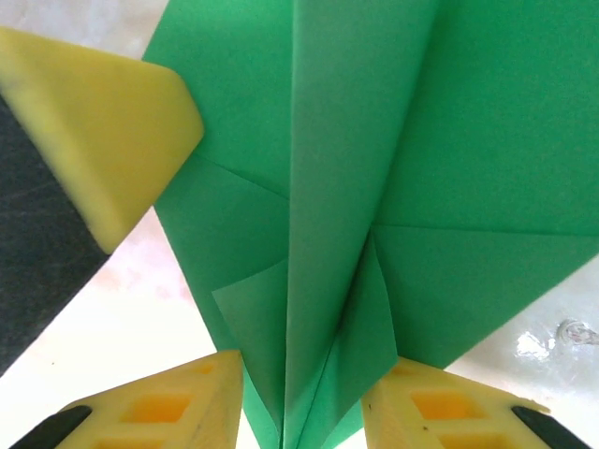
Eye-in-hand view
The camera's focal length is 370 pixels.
camera depth of the spot at <476, 53>:
8 centimeters
camera range to the spot at <405, 110>:
8 centimeters
the spot at <94, 385> range from camera:
15 centimeters
the spot at <445, 162> ↔ the spot at <361, 208> distance:
2 centimeters
3D dist the spot at <571, 410> to the spot at <476, 53>:
9 centimeters
range to the spot at <361, 208>:
9 centimeters
distance camera to the spot at <445, 162>:
8 centimeters
